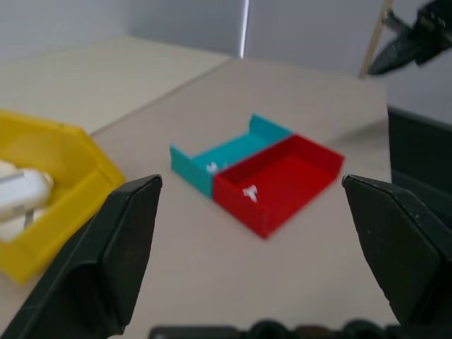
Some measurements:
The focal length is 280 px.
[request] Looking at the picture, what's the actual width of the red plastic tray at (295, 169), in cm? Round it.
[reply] I'd say 7cm.
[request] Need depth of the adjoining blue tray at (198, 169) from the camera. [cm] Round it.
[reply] I'd estimate 27cm.
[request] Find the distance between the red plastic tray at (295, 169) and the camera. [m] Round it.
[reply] Roughly 0.34m.
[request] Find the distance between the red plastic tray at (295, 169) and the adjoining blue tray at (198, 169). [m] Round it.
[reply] Approximately 0.13m.
